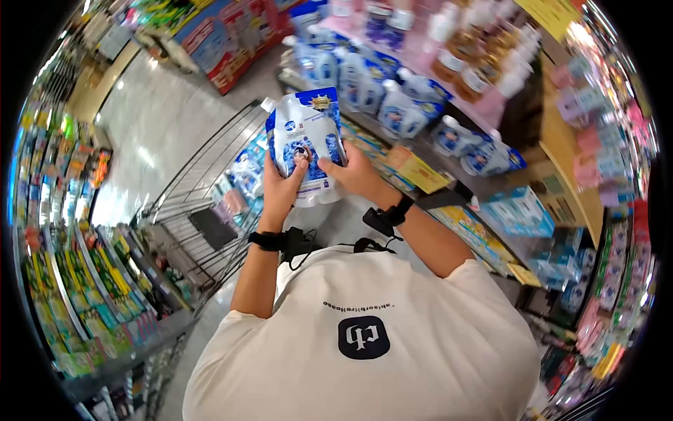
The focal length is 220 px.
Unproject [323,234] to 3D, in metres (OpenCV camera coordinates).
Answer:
(-0.089, 0.176, 1.441)

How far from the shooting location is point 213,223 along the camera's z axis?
35.60 inches

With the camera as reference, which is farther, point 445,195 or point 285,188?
point 445,195

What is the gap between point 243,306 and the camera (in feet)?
1.188

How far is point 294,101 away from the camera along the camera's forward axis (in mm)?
379

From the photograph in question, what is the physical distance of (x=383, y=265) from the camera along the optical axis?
0.378m

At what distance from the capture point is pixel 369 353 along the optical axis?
0.184 meters

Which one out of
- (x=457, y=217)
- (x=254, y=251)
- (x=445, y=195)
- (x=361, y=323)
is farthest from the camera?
(x=457, y=217)

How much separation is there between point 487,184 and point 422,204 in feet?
1.234

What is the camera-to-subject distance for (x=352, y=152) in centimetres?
39.4

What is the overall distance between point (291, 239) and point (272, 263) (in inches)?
2.46

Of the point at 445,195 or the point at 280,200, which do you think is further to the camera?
the point at 445,195

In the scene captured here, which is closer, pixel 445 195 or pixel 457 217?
pixel 445 195

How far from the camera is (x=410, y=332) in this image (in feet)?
0.678

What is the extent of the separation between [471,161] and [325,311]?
628 mm

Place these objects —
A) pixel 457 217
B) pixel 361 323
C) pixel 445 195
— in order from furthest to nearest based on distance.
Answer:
pixel 457 217
pixel 445 195
pixel 361 323

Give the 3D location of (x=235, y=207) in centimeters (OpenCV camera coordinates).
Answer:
(-48.0, -0.5, 94.4)

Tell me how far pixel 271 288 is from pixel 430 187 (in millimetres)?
601

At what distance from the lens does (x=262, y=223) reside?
396 mm

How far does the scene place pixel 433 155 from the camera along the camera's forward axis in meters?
0.634

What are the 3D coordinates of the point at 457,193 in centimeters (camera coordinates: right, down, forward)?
(41.5, -5.1, 65.1)

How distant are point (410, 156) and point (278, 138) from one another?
434 mm

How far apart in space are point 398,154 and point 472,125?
0.896ft
